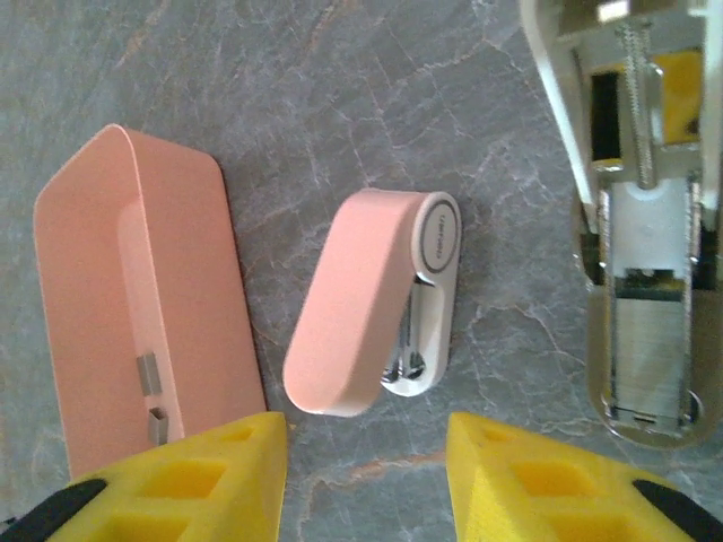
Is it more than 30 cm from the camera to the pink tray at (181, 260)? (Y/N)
N.

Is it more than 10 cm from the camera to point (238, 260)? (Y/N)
Y.

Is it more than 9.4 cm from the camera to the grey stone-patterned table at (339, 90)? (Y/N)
Y.

